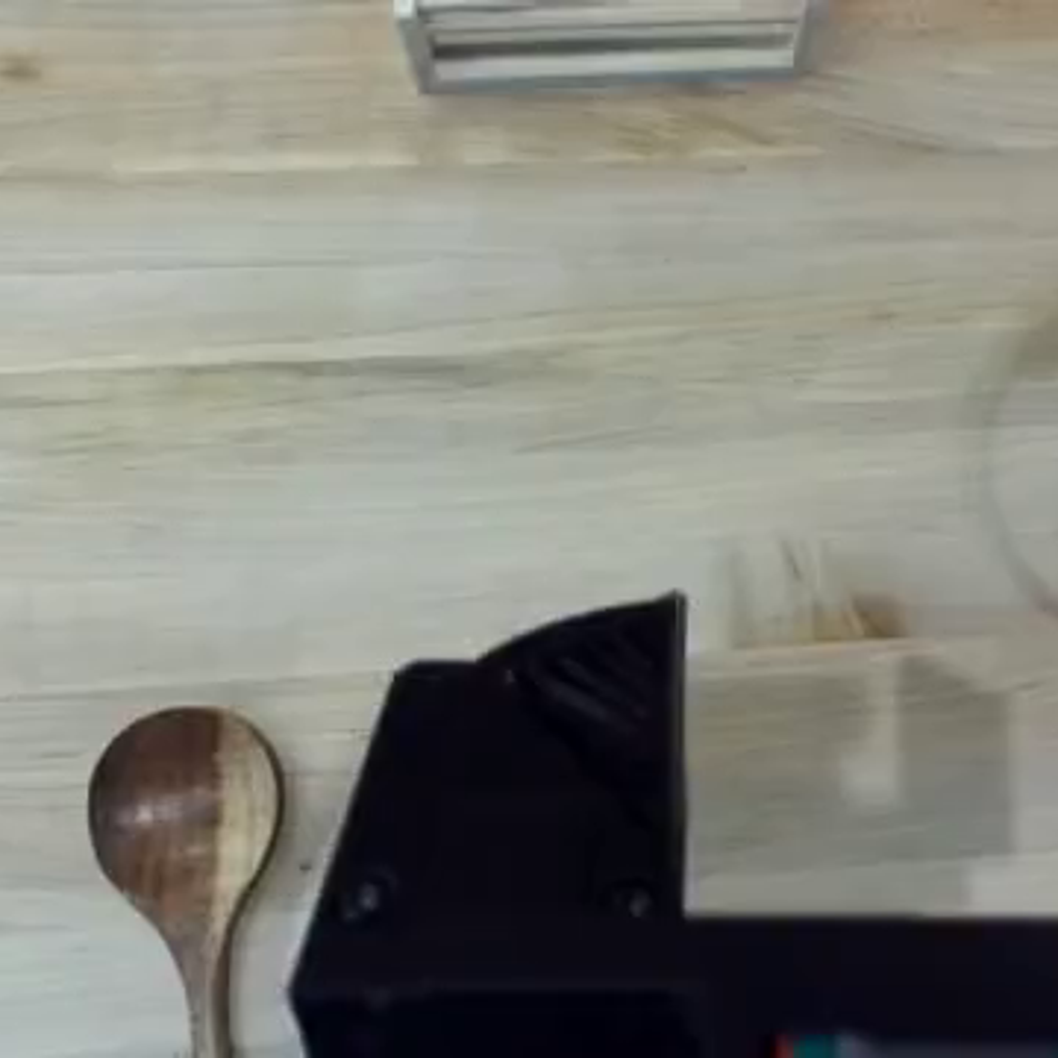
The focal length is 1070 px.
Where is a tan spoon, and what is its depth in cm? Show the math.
Location: (186, 777)
Edge pixels: (98, 860), (247, 891)
Size in the image = sqrt((247 - 98)^2 + (891 - 860)^2) = 152 px
True size: about 5.8 cm
Distance = focal length * true size / size in the image = 1070 * 5.8 / 152 = 40.8 cm
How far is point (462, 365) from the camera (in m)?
0.47
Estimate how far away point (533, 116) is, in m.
0.50
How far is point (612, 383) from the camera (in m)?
0.47
